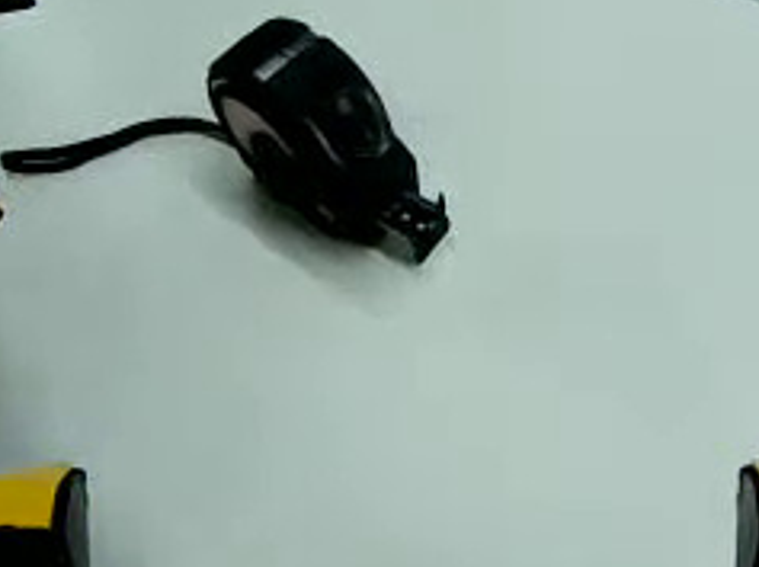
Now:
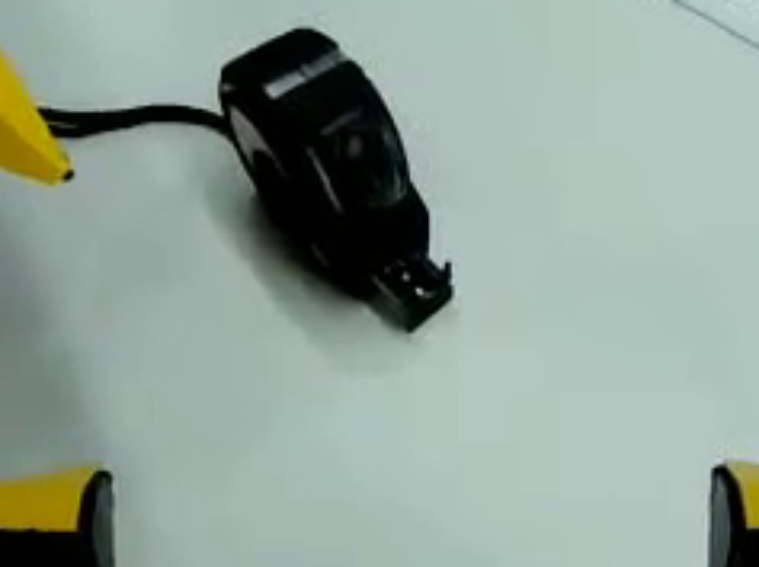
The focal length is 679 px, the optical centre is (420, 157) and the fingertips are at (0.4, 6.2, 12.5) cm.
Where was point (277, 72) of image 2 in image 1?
[261, 58]
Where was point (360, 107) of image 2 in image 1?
[341, 73]
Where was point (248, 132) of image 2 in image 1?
[245, 118]
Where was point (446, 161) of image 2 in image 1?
[414, 115]
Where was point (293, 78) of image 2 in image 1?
[277, 61]
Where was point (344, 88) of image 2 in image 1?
[324, 60]
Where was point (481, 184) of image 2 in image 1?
[451, 129]
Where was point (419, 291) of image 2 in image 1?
[420, 226]
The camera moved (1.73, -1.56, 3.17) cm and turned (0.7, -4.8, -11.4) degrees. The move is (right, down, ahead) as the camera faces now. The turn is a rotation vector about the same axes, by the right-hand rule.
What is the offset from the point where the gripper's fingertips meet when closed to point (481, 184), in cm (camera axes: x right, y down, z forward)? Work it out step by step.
Same point in image 1: (451, 129)
Lens distortion: small
Without the rotation = (451, 129) rotated by (-0.7, 4.8, 11.4) degrees = (512, 149)
Parallax in y = 149 - 184 = -35 px
Pixels from centre = 149 - 157 = -8 px
Depth = (focal length * move down - pixels from centre * move ahead) / parallax = (679 * (-1.56) - (-8) * 3.17) / (-35) = (-1059.24 - (-25.36)) / (-35) = -1033.88 / (-35) = 29.5 cm
Right of the camera = (x - centre x) * depth / focal length = (481 - 420) * 29.5 / 679 = 2.7 cm
Down from the camera = (y - centre y) * depth / focal length = (184 - 157) * 29.5 / 679 = 1.2 cm
Offset = (right, down, depth) - fingertips = (2.7, 1.2, 29.5) - (0.4, 6.2, 12.5) = (2.3, -5.0, 17.0) cm
Between the fingers? no
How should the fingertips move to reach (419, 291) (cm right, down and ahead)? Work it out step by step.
Same point in image 1: (420, 226)
Lens distortion: small
Without the rotation = (420, 226) rotated by (-0.7, 4.8, 11.4) degrees = (462, 239)
Parallax in y = 239 - 291 = -52 px
Pixels from centre = 239 - 157 = 82 px
Depth = (focal length * move down - pixels from centre * move ahead) / parallax = (679 * (-1.56) - 82 * 3.17) / (-52) = (-1059.24 - 259.94) / (-52) = -1319.18 / (-52) = 25.4 cm
Right of the camera = (x - centre x) * depth / focal length = (419 - 420) * 25.4 / 679 = 0.0 cm
Down from the camera = (y - centre y) * depth / focal length = (291 - 157) * 25.4 / 679 = 5.0 cm
Offset = (right, down, depth) - fingertips = (0.0, 5.0, 25.4) - (0.4, 6.2, 12.5) = (-0.4, -1.2, 12.9) cm
Between the fingers? no
